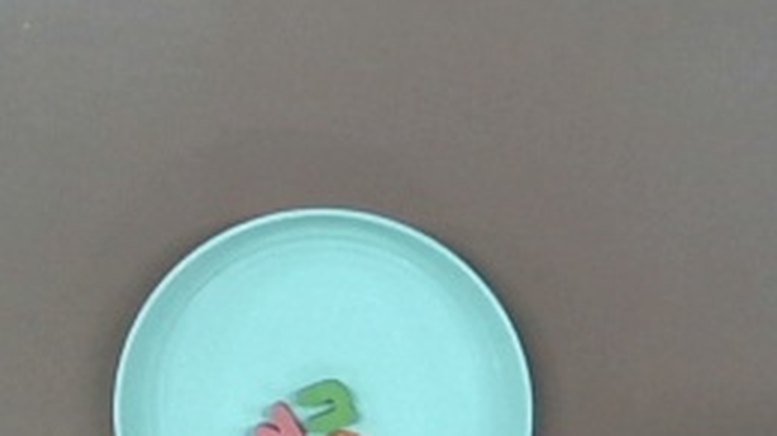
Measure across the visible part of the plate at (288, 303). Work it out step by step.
Actual size ≈ 19.7 cm
Edges: (115, 412), (530, 412)
Apparent size = 530 - 115 = 415 px
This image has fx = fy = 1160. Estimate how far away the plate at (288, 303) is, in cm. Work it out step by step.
Depth = focal length · actual size / apparent size = 1160 · 19.7 / 415 = 55.1 cm
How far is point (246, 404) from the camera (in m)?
0.567
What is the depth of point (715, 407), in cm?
57.1
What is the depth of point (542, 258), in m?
0.558
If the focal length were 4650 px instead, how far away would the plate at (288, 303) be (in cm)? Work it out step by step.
Depth = focal length · actual size / apparent size = 4650 · 19.7 / 415 = 220.7 cm
